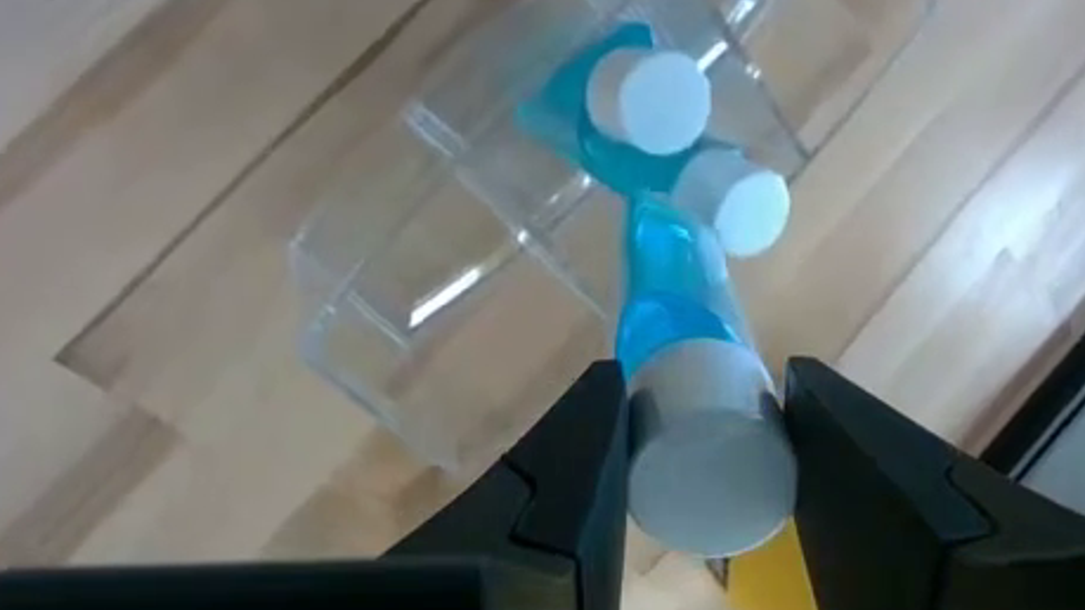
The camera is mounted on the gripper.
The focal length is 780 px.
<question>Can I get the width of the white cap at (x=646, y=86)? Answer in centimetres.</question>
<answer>Something like 2.7 cm.</answer>
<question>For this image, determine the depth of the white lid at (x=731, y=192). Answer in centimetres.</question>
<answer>18.3 cm.</answer>
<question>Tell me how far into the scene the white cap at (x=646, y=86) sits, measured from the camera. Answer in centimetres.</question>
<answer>Estimated at 16.6 cm.</answer>
